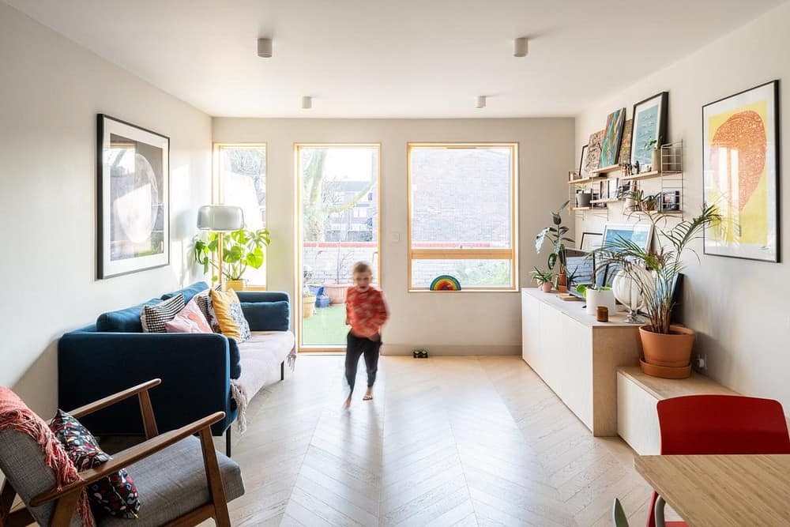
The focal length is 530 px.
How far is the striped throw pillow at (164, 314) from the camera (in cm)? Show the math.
Edge pixels: (140, 320), (185, 305)
Real size ≈ 31.2 cm
Size in the image = √((185 - 140)² + (320 - 305)²) = 47 px
Depth = focal length × real size / size in the image = 530 × 31.2 / 47 = 351.8 cm
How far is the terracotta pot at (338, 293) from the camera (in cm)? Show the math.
Edge pixels: (324, 287), (348, 287)
Real size ≈ 27.5 cm
Size in the image = 348 - 324 = 24 px
Depth = focal length × real size / size in the image = 530 × 27.5 / 24 = 607.3 cm
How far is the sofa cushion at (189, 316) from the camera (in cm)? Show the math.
Edge pixels: (165, 327), (211, 327)
Real size ≈ 32.2 cm
Size in the image = 211 - 165 = 46 px
Depth = focal length × real size / size in the image = 530 × 32.2 / 46 = 371.0 cm
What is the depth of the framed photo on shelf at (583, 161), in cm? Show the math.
Edge pixels: (583, 144), (582, 177)
Real size ≈ 33.6 cm
Size in the image = √((583 - 582)² + (177 - 144)²) = 33 px
Depth = focal length × real size / size in the image = 530 × 33.6 / 33 = 539.6 cm
